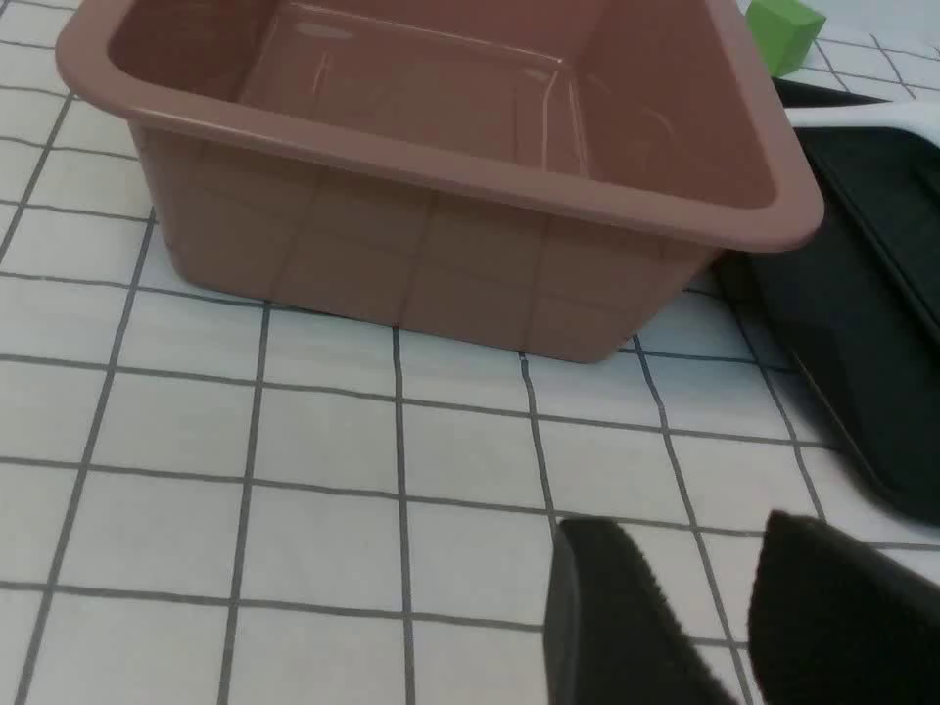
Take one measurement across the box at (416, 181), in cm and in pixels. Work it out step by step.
Actual size ≈ 20.4 cm
Endpoints: (147, 181), (815, 181)
Apparent size = 815 − 147 = 668 px
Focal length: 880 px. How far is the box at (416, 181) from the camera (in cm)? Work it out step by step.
Depth = focal length × actual size ÷ apparent size = 880 × 20.4 ÷ 668 = 26.9 cm
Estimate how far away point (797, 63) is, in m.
0.55
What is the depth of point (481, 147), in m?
0.42
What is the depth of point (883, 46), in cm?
60.2
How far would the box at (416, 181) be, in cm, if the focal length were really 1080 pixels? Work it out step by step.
Depth = focal length × actual size ÷ apparent size = 1080 × 20.4 ÷ 668 = 33.0 cm
